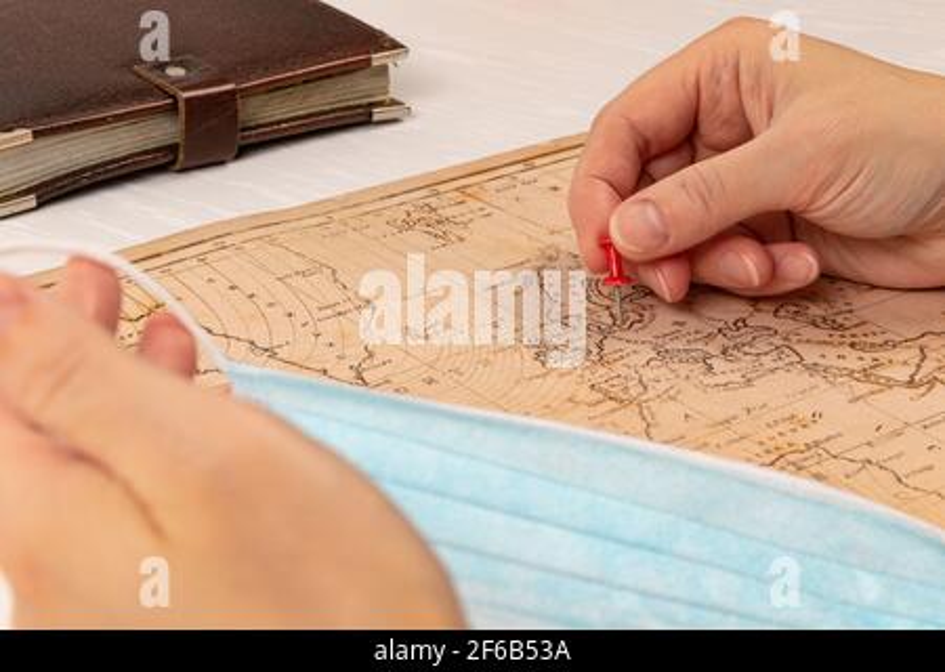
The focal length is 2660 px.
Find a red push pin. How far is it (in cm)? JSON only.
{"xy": [616, 276], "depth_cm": 65.6}
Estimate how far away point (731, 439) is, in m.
0.600
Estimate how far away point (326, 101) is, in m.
0.753
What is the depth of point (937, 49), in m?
0.832
